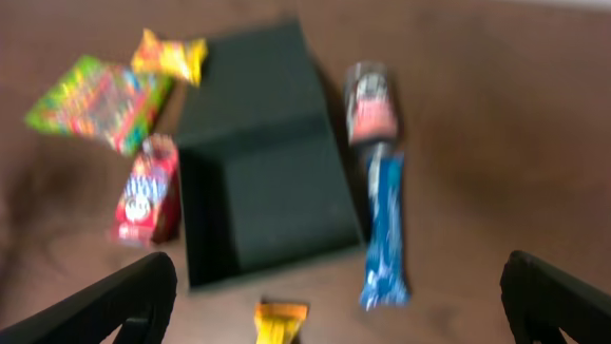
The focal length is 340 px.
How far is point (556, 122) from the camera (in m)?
0.50
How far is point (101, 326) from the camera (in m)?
0.07
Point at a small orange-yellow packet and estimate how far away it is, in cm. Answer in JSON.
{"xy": [171, 58], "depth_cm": 56.1}
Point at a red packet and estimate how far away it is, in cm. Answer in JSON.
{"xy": [148, 208], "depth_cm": 43.5}
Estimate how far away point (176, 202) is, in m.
0.47
